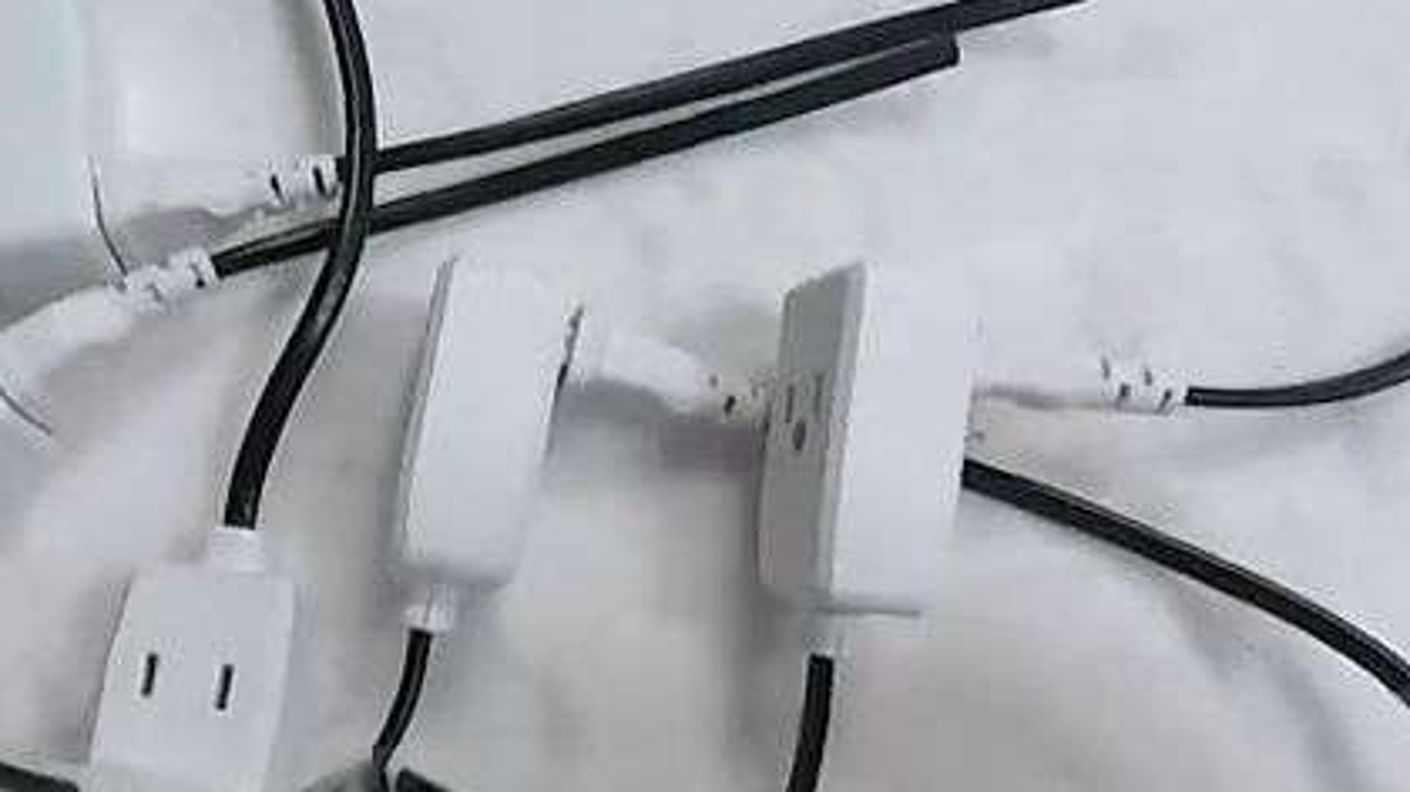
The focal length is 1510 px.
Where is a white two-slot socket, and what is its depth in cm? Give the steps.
Position in the image: (186, 699)
Opposite edges: (113, 653), (282, 695)
Span in the image = √((282 - 113)² + (695 - 653)²) = 174 px
True span ≈ 2.7 cm
Depth = focal length × true span / span in the image = 1510 × 2.7 / 174 = 23.4 cm
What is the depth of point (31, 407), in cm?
24.0
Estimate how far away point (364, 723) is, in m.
0.247
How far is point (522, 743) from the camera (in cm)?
24.4
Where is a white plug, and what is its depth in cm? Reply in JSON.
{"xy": [481, 414], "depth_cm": 22.5}
